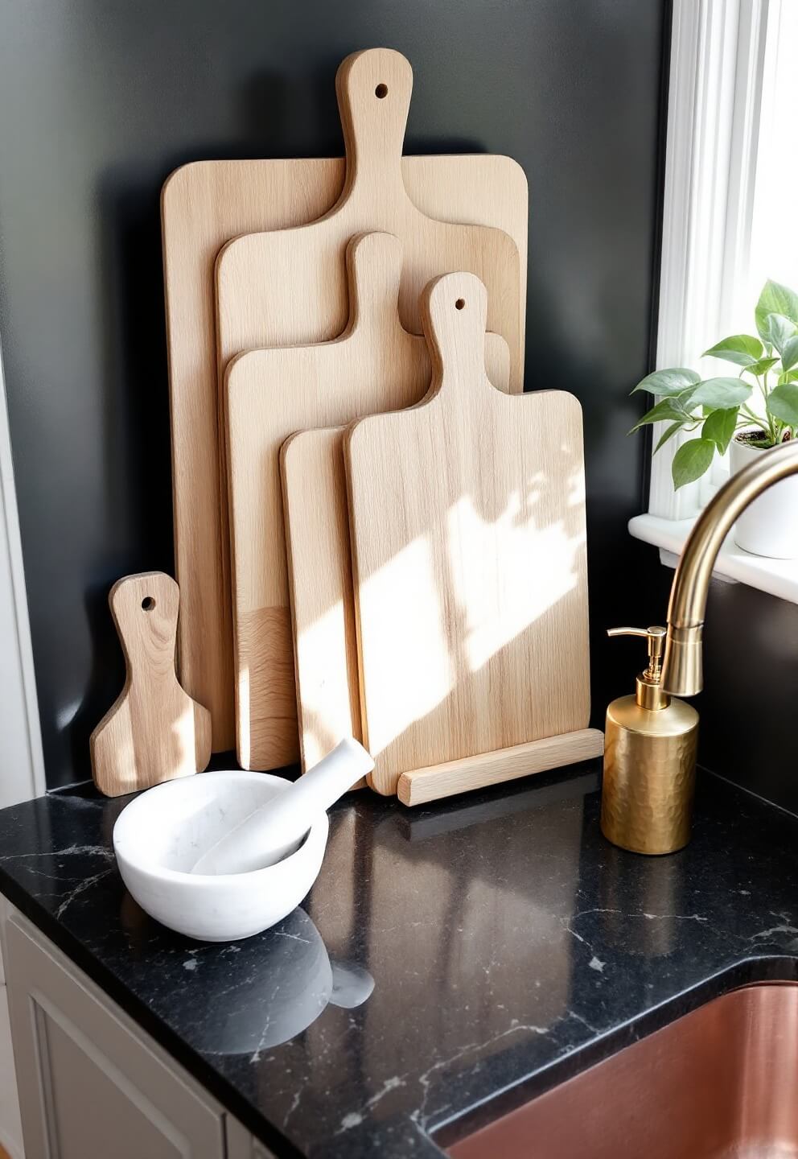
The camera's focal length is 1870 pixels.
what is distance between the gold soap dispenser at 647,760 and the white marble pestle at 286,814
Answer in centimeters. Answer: Somewhere around 28 cm.
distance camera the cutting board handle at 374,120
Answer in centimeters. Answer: Approximately 147 cm.
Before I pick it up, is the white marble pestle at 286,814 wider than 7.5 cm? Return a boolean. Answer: False
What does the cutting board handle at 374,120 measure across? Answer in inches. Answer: It measures about 2 in.
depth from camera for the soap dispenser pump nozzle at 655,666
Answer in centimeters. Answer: Maybe 145 cm.
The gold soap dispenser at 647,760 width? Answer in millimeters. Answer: About 69 mm.
